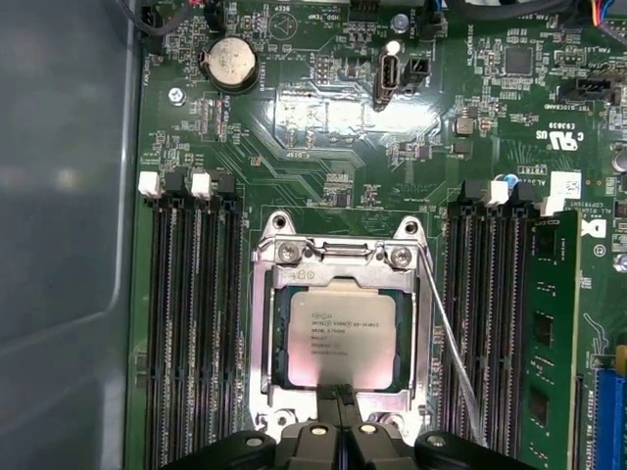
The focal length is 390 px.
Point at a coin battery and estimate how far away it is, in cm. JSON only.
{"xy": [232, 64], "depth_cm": 16.0}
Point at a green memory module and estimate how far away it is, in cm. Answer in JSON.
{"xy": [551, 322], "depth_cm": 14.3}
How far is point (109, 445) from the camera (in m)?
0.161
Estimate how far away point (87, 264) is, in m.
0.138
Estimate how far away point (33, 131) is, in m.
0.109
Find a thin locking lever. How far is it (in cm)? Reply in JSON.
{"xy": [459, 367], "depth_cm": 16.2}
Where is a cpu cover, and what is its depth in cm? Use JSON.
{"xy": [262, 332], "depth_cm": 16.3}
